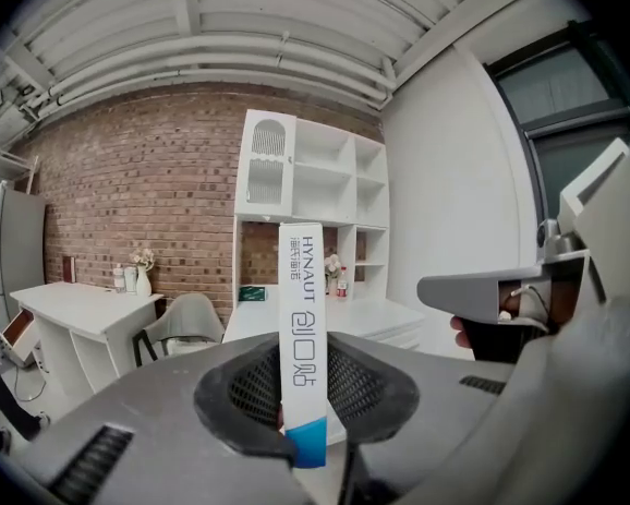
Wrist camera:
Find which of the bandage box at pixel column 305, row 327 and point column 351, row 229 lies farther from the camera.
Point column 351, row 229.
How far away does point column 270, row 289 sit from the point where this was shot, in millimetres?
About 1091 mm.
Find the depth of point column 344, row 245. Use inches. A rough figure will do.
About 45 in.
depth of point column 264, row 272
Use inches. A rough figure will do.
About 45 in.
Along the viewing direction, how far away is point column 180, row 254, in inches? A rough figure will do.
About 37 in.
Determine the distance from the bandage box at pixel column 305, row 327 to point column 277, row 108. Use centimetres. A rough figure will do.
About 166 cm.
